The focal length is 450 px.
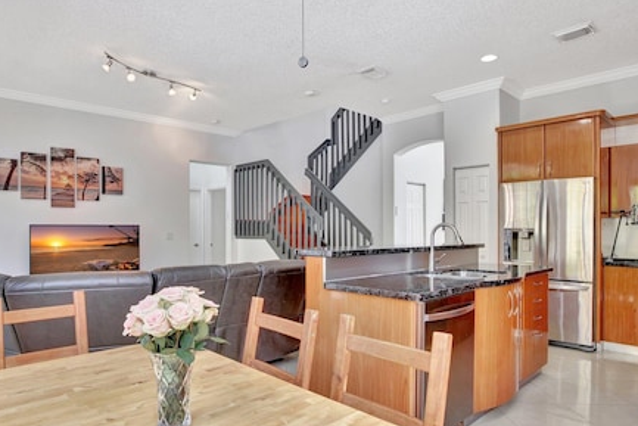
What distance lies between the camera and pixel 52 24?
3.62 metres

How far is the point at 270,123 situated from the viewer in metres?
7.25

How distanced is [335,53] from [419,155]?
12.0ft

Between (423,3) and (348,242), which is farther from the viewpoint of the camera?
(348,242)

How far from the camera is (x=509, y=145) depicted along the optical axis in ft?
17.3

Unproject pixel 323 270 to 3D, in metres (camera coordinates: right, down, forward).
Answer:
(0.02, 0.37, 2.80)

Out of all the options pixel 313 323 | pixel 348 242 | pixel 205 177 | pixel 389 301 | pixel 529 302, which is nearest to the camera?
pixel 313 323

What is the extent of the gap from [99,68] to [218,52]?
141 cm

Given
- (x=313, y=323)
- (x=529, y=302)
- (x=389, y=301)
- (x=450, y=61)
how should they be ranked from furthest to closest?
(x=450, y=61) > (x=529, y=302) > (x=389, y=301) > (x=313, y=323)

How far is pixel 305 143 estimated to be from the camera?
7.21 meters

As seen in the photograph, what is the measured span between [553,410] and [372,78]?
3.60m

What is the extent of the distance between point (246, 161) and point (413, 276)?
17.1 feet

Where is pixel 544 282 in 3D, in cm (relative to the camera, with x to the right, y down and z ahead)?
(182, 58, 379)

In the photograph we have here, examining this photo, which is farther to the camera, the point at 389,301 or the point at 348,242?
the point at 348,242

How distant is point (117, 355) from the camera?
1.66 metres

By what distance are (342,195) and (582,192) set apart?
326 centimetres

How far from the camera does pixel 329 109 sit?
666cm

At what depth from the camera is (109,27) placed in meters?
3.70

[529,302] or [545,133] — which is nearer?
[529,302]

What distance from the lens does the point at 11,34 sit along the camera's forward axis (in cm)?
378

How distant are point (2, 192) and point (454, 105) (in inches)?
223

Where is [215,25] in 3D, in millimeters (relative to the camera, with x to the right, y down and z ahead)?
(-869, -1538, 3761)

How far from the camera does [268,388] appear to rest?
53.6 inches
